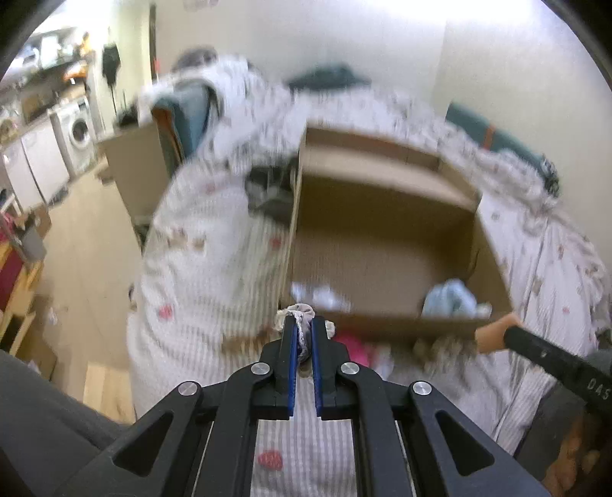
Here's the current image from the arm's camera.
What's the camera's distance to the cardboard box at (x=382, y=325)? Measure in m.
Its depth is about 0.211m.
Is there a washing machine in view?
Yes, there is a white washing machine in the background on the left.
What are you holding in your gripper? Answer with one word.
Cloth
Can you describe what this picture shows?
My black gripper is holding a crumpled piece of pale cloth above a bed with an open cardboard box and various soft items on it, with a white washing machine in the background.
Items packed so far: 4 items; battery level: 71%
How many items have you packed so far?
4 items
